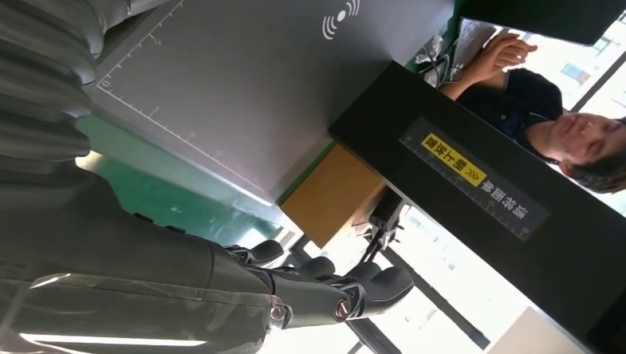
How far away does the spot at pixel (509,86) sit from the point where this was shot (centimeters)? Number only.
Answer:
109.5
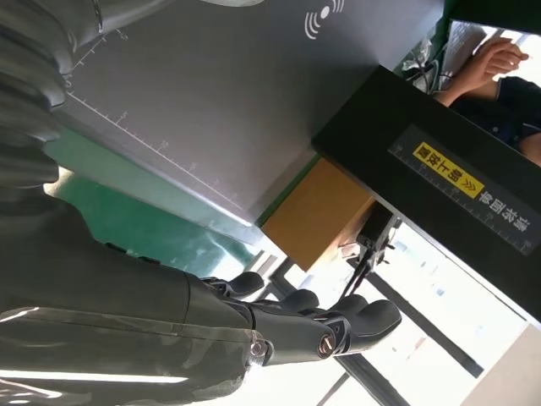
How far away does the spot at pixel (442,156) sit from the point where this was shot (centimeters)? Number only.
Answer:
43.0
